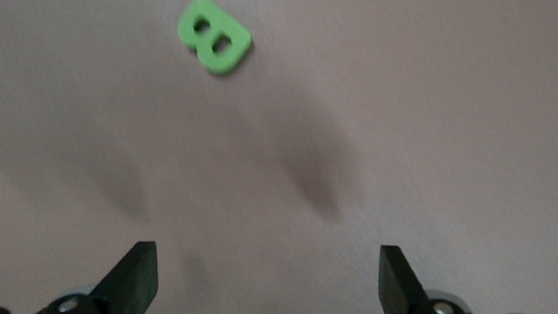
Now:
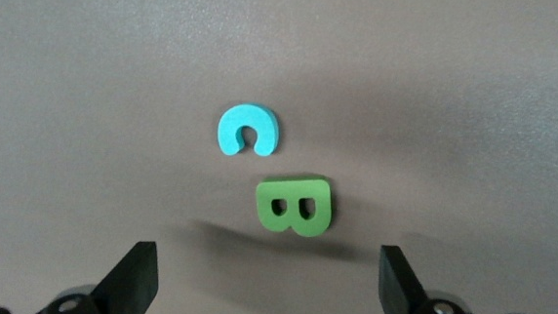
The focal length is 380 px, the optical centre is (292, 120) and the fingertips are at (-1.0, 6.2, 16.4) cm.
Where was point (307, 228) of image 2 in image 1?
[209, 60]
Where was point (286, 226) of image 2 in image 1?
[193, 43]
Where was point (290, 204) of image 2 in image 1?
[210, 30]
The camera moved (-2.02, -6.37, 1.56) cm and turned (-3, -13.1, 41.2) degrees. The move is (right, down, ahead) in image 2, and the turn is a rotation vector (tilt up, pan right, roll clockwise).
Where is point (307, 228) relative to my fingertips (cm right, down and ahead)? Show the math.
In image 1: (209, 60)
Lens distortion: small
Without the rotation = (209, 60) rotated by (3, 13.1, -41.2) degrees = (265, 82)
Shift in y = 82 - 228 = -146 px
Pixels from centre = 82 - 120 = -38 px
Depth = (focal length * move down - pixels from centre * move ahead) / shift = (380 * (-6.37) - (-38) * 1.56) / (-146) = (-2420.6 - (-59.28)) / (-146) = -2361.32 / (-146) = 16.2 cm
Right of the camera = (x - centre x) * depth / focal length = (307 - 292) * 16.2 / 380 = 0.6 cm
Down from the camera = (y - centre y) * depth / focal length = (228 - 120) * 16.2 / 380 = 4.6 cm
Offset = (right, down, depth) - fingertips = (0.6, 4.6, 16.2) - (-1.0, 6.2, 16.4) = (1.6, -1.6, -0.2) cm
Would the fingertips close on that exact spot? maybe
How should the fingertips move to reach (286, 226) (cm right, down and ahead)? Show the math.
In image 1: (193, 43)
Lens distortion: small
Without the rotation = (193, 43) rotated by (3, 13.1, -41.2) degrees = (243, 80)
Shift in y = 80 - 226 = -146 px
Pixels from centre = 80 - 120 = -40 px
Depth = (focal length * move down - pixels from centre * move ahead) / shift = (380 * (-6.37) - (-40) * 1.56) / (-146) = (-2420.6 - (-62.4)) / (-146) = -2358.2 / (-146) = 16.2 cm
Right of the camera = (x - centre x) * depth / focal length = (286 - 292) * 16.2 / 380 = -0.3 cm
Down from the camera = (y - centre y) * depth / focal length = (226 - 120) * 16.2 / 380 = 4.5 cm
Offset = (right, down, depth) - fingertips = (-0.3, 4.5, 16.2) - (-1.0, 6.2, 16.4) = (0.7, -1.7, -0.2) cm
Would the fingertips close on that exact spot? maybe
